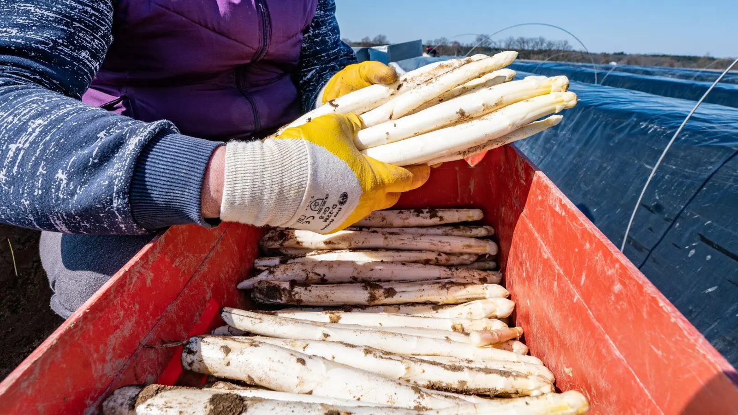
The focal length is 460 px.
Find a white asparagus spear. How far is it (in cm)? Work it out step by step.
Pixel: (362, 338)
Endpoints: (221, 316), (539, 360)
Size in pixels = sqrt((539 - 221)**2 + (360 - 316)**2) = 321 px
True size ~ 24.8 cm
Distance from the camera = focal length * true size / size in pixels = 460 * 24.8 / 321 = 35.5 cm
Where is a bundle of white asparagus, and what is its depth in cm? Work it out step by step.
Pixel: (450, 111)
Endpoints: (277, 133), (574, 95)
Size in pixels = sqrt((574 - 277)**2 + (133 - 95)**2) = 299 px
True size ~ 25.2 cm
Distance from the camera = focal length * true size / size in pixels = 460 * 25.2 / 299 = 38.8 cm
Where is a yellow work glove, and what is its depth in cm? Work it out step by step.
Pixel: (311, 179)
Endpoints: (223, 183), (429, 171)
Size in pixels = sqrt((429 - 223)**2 + (183 - 171)**2) = 206 px
True size ~ 15.0 cm
Distance from the camera = focal length * true size / size in pixels = 460 * 15.0 / 206 = 33.5 cm
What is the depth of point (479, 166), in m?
0.531
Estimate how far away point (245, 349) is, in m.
0.315
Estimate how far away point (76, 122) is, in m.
0.284
